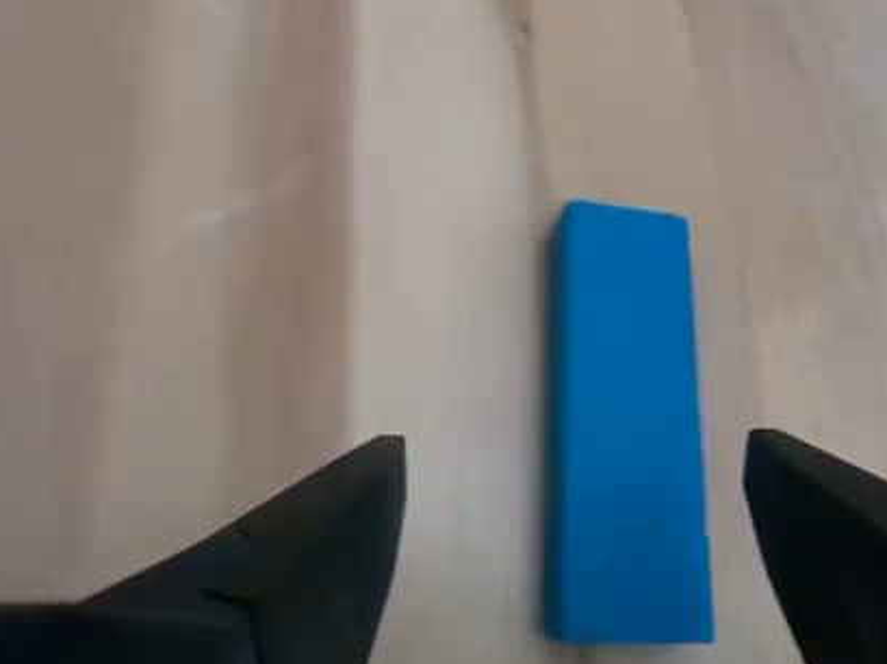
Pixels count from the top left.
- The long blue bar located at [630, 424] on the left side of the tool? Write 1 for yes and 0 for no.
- 0
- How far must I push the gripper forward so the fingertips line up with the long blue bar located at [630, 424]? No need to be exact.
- Roughly 3 centimetres.
